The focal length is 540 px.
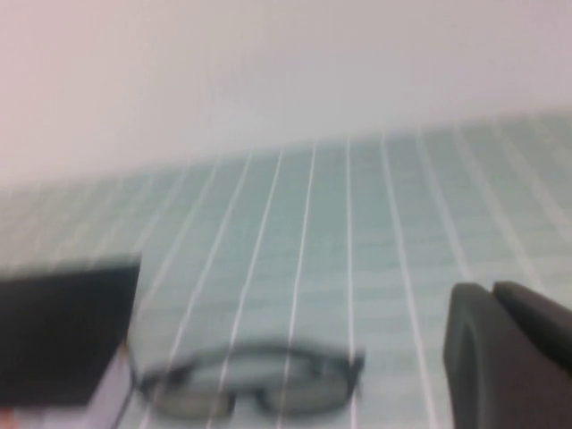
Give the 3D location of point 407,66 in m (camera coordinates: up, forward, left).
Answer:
(0.208, 0.710, -0.161)

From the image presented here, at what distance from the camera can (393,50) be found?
70.1cm

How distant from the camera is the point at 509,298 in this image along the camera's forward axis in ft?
0.35

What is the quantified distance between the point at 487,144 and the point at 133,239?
0.45m

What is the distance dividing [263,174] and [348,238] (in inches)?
9.01

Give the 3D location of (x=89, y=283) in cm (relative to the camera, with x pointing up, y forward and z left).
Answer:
(-4.9, 45.9, 16.4)

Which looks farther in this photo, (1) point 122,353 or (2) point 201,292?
(2) point 201,292

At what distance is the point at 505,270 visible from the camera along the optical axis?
1.495 ft

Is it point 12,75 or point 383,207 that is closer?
point 383,207

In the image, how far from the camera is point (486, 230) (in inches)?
20.35

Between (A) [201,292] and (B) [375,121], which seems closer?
(A) [201,292]

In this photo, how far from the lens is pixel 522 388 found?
6.8cm

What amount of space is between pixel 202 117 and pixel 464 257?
449mm

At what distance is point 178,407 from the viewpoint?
1.251 ft

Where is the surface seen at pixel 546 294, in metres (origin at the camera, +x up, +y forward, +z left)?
(-0.053, 0.420, -0.201)

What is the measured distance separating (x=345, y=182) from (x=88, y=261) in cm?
31.6

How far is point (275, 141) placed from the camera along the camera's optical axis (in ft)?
2.59

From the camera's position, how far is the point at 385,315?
0.43 meters

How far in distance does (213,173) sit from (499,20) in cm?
42.1

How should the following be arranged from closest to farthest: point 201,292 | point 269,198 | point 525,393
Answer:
point 525,393, point 201,292, point 269,198

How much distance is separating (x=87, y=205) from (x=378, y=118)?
1.393ft

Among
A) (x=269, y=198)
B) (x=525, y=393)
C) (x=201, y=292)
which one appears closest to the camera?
(x=525, y=393)

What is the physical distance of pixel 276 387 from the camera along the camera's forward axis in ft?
1.25
